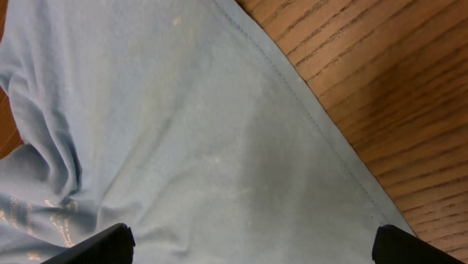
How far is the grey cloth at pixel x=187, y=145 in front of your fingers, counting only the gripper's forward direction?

104 mm in the pointing direction.

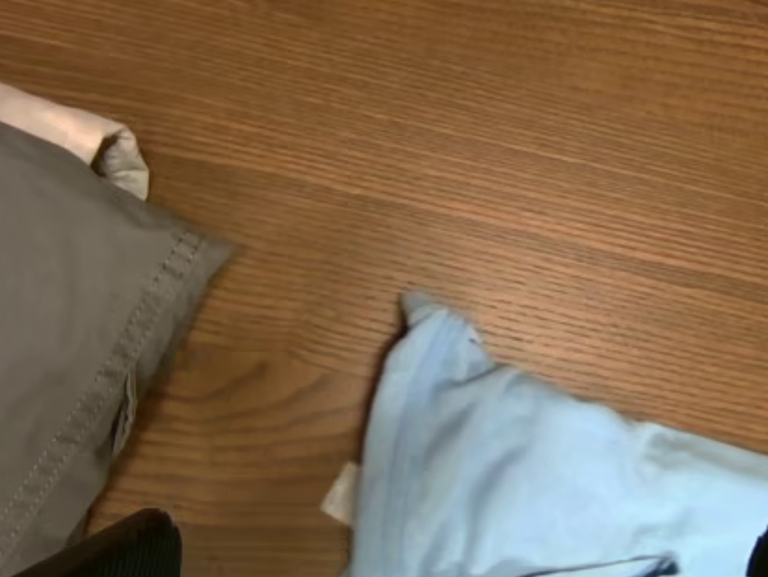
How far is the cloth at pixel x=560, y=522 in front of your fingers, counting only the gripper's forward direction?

152 mm in the pointing direction.

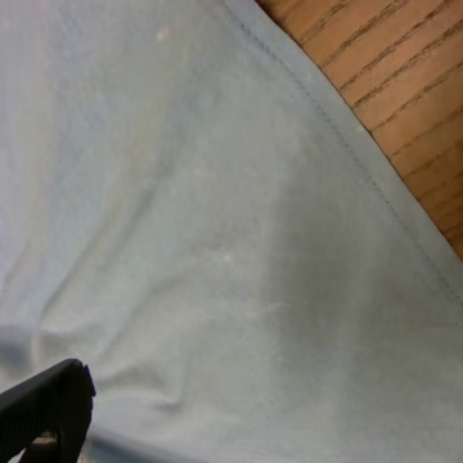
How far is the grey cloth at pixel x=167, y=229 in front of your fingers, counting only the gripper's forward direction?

106 mm in the pointing direction.

